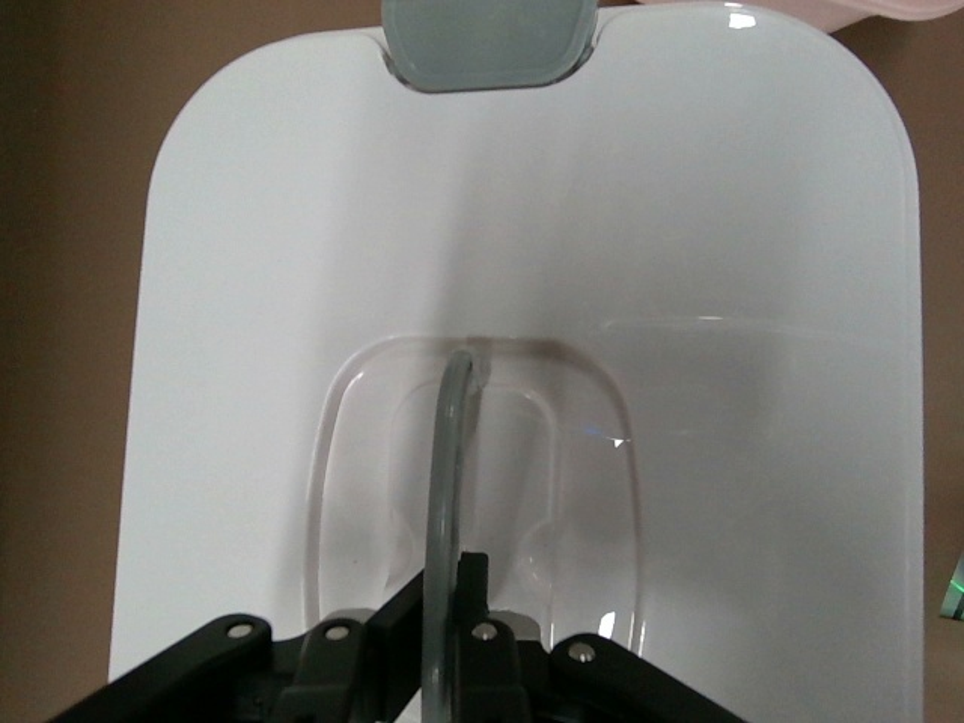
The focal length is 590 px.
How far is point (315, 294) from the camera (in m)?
0.201
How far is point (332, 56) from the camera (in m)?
0.189
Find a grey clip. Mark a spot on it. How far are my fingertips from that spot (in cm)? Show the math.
Where the fingertips would meet: pixel (450, 588), depth ~ 16.4 cm
Grey clip: pixel (446, 44), depth ~ 18.5 cm
Forward = object depth - fingertip depth = 18.5 - 16.4 = 2.1 cm
Right of the fingertips ~ -0.2 cm
Down from the fingertips ~ -16.5 cm
Total distance = sqrt(forward**2 + right**2 + down**2) = sqrt(2.1**2 + (-0.2)**2 + (-16.5)**2) = 16.6 cm
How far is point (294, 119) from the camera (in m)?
0.192
